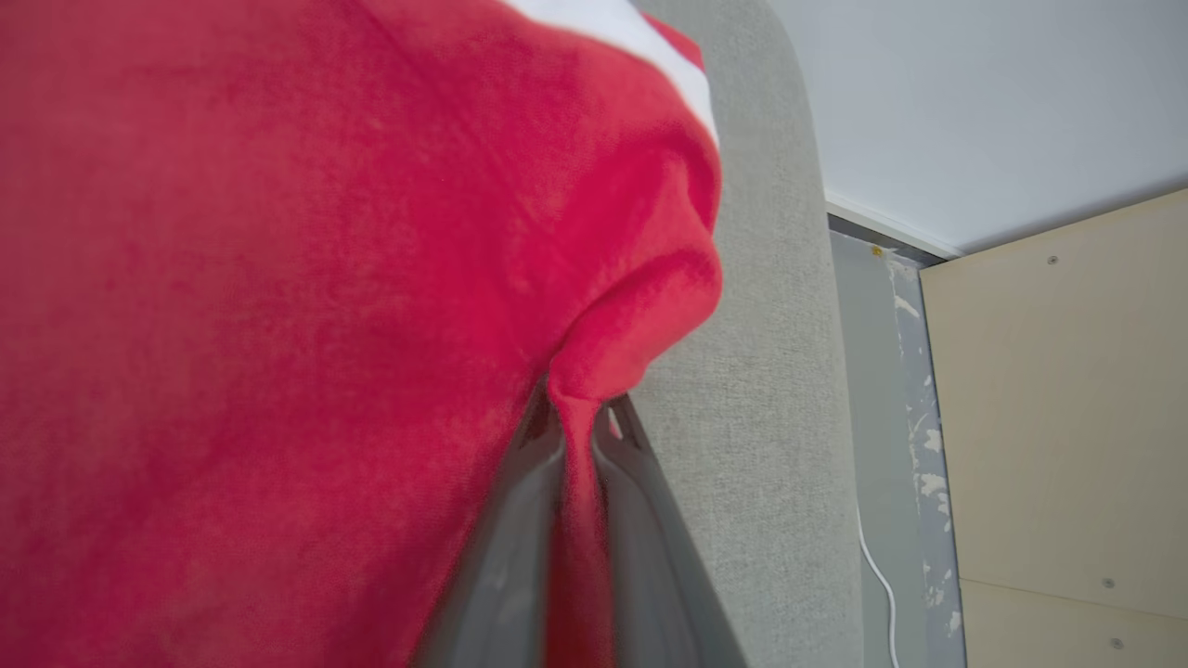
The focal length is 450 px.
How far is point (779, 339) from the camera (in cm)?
21.0
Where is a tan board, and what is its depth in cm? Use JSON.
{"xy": [1058, 309], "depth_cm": 70.2}
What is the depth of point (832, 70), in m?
0.457
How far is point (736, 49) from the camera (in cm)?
24.1
